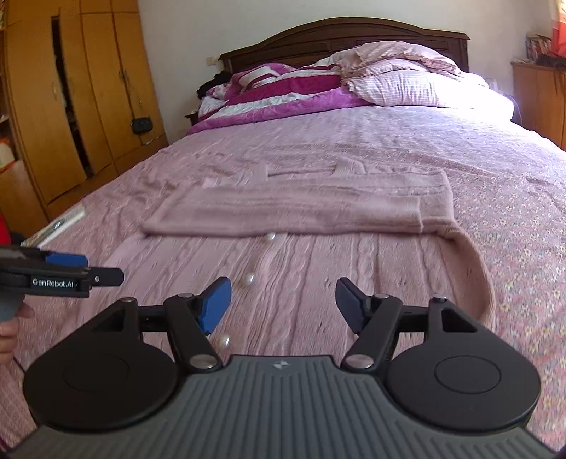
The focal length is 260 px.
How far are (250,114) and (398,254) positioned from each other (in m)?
1.303

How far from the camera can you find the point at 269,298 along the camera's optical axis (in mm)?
237

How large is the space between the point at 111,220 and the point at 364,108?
1.145m

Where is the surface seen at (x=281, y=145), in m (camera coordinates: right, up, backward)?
(-0.004, 0.208, -0.710)

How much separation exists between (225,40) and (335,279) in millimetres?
2560

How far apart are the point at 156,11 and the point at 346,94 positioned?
8.100ft

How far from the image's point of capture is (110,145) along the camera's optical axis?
2.025m

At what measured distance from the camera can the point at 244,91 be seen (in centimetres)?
192.9

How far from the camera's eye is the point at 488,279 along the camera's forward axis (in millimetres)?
171

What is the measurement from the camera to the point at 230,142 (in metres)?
0.999

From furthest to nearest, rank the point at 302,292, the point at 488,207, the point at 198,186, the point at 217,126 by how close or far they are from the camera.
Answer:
the point at 217,126, the point at 198,186, the point at 488,207, the point at 302,292

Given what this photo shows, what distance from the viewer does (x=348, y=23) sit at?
1655 mm

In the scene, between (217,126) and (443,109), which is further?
(217,126)

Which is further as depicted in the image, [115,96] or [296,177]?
[115,96]

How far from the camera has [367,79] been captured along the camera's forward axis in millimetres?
1133

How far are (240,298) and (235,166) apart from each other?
0.441 meters

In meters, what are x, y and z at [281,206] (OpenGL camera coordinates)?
(-0.001, 0.019, -0.356)

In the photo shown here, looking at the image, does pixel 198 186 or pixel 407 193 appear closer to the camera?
pixel 407 193

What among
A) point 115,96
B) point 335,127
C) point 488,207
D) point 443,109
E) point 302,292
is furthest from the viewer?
point 115,96

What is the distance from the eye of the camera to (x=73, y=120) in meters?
1.513

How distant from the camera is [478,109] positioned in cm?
100.8

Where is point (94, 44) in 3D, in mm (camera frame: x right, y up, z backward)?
(-1756, 1653, -1564)

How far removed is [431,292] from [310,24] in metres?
2.278
